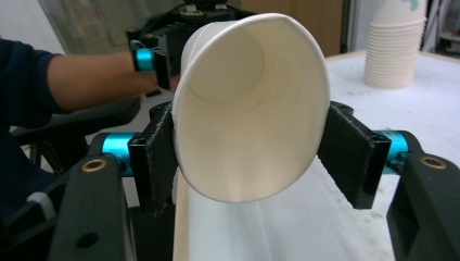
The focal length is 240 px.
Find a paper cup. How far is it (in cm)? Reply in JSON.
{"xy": [251, 101], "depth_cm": 15.5}
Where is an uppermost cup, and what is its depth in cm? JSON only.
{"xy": [396, 12], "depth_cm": 33.5}
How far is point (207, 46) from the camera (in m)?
0.078
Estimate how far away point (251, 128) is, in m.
0.142
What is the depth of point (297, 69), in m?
0.105
